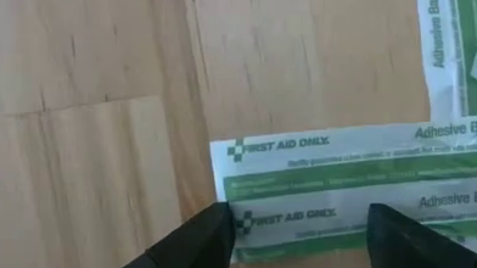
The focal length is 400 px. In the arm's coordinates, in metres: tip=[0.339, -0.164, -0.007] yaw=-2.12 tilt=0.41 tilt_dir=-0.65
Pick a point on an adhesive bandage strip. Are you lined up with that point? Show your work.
Adhesive bandage strip: at (387, 185)
Going straight down, the gripper lands at: (303, 228)
Offset right in the picture ≈ 0.018 m
Offset up in the picture ≈ 0.011 m
Picture right, in the arm's axes = (cos(yaw), sin(yaw)) = (cos(-2.12), sin(-2.12)) = (-0.522, -0.853)
Picture up, in the arm's axes = (-sin(yaw), cos(yaw)) = (0.853, -0.522)
Move = offset right × picture right + offset up × picture up = 0.018 × (-0.522, -0.853) + 0.011 × (0.853, -0.522) = (0.000, -0.021) m
Target = tip + move = (0.339, -0.164) + (0.000, -0.021) = (0.339, -0.185) m
Distance to move = √(0.000² + (-0.021)²) = 0.021 m
Lined up (within 0.02 m)? 0.021 ≥ 0.02, so no
